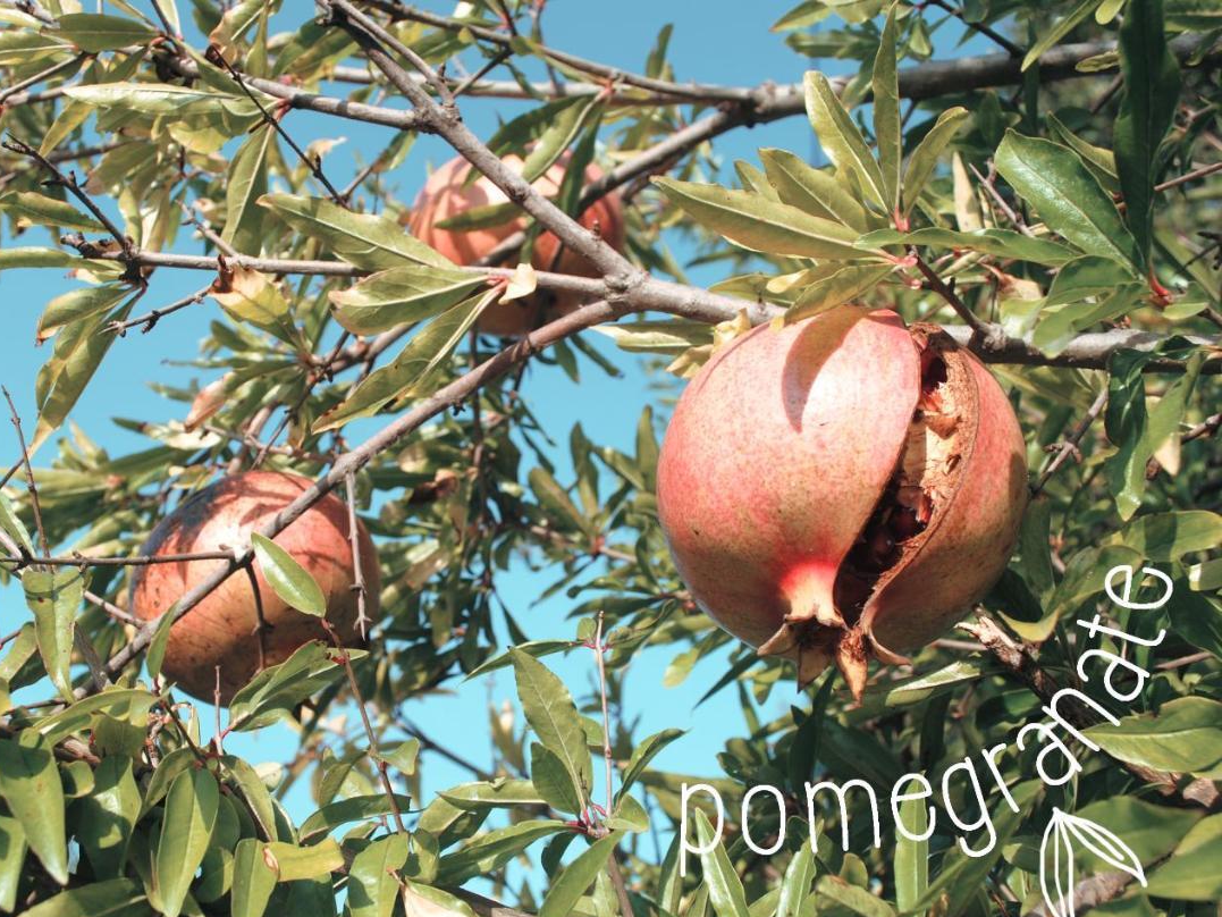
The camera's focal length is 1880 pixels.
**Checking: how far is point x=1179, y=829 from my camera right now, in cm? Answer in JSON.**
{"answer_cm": 41.5}

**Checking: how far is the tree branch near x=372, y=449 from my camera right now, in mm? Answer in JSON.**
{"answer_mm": 615}

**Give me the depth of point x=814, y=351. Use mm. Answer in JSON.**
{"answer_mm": 504}

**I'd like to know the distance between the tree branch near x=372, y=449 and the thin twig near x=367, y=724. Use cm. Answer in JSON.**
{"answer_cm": 12.4}

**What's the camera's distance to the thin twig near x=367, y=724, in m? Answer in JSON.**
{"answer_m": 0.518}

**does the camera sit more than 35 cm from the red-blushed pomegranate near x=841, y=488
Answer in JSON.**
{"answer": true}

